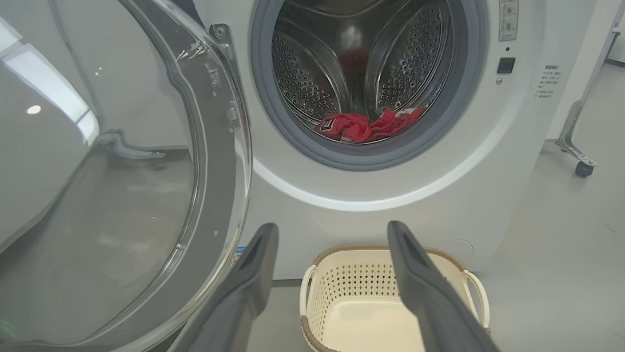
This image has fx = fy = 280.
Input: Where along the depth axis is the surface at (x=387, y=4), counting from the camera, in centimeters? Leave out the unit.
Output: 54.9
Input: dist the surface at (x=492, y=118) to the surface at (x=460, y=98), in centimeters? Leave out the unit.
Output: 6.2
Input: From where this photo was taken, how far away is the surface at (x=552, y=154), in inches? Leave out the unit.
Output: 39.9
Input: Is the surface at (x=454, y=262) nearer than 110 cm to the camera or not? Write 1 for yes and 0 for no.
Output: 1
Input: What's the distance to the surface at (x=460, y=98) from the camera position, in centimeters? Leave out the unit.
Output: 38.3
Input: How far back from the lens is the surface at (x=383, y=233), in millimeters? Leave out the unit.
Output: 501
